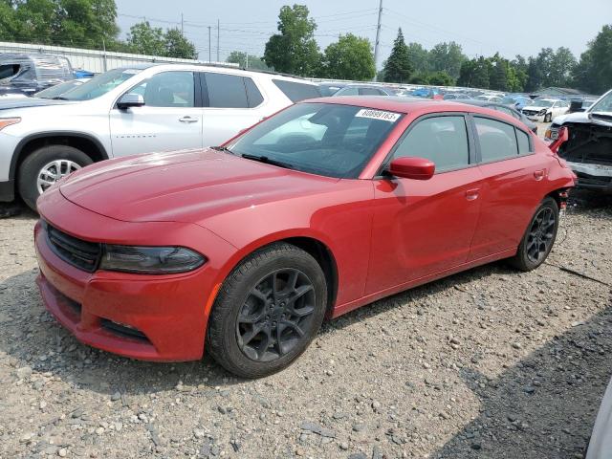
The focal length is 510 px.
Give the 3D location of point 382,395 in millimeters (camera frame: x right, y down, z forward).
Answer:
(429, 937, 2871)

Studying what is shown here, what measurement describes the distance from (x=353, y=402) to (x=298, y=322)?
537 mm

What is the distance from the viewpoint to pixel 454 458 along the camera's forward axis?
246 centimetres

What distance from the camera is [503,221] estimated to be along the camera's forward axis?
167 inches

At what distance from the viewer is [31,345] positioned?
9.78ft

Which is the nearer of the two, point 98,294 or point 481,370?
point 98,294

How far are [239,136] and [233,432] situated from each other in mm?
2414

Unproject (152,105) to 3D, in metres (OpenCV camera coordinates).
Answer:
(-1.81, -1.46, 6.01)

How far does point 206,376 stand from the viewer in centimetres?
288

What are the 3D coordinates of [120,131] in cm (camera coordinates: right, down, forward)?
(-210, -111, 573)

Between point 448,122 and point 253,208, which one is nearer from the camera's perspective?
point 253,208

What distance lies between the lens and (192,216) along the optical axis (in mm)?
2549

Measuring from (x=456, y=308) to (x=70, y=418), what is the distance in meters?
2.83

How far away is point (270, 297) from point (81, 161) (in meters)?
3.65

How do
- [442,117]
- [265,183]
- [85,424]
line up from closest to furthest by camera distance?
1. [85,424]
2. [265,183]
3. [442,117]

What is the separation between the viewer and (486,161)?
13.3 ft

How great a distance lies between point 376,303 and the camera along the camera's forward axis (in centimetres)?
395

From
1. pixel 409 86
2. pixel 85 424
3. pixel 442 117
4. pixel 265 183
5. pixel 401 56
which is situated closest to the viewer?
pixel 85 424

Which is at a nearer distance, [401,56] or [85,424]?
[85,424]

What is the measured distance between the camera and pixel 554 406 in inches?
115

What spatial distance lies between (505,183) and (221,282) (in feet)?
8.77

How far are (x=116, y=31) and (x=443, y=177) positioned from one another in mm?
82694

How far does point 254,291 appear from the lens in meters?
2.71
